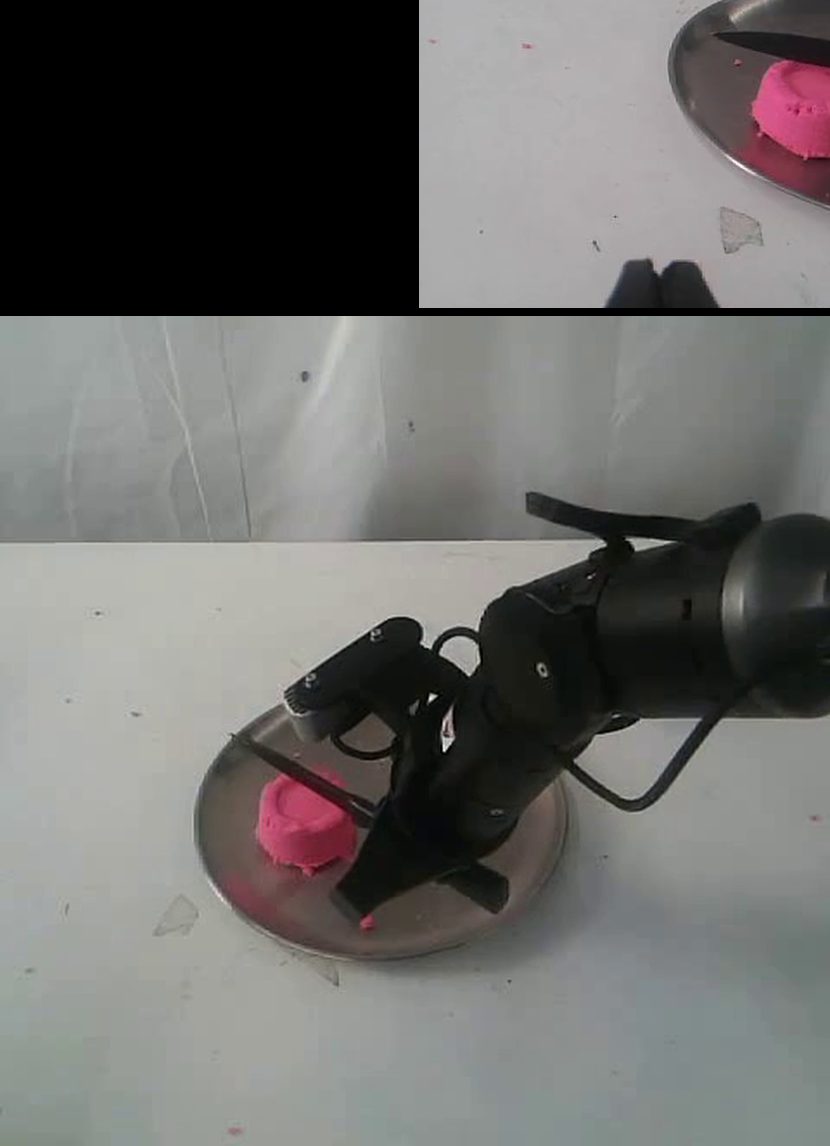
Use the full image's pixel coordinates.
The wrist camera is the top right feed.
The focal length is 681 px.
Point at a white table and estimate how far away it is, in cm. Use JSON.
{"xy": [487, 202], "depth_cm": 34.9}
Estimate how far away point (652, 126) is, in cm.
40.5
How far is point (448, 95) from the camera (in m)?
0.417
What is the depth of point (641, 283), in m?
0.105
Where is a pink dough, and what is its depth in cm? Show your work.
Location: (813, 109)
Opposite edges: (810, 158), (827, 68)
Size in the image = sqrt((827 - 810)^2 + (158 - 68)^2) = 92 px
True size: about 5.4 cm
Distance from the camera = focal length * true size / size in the image = 681 * 5.4 / 92 = 40.0 cm
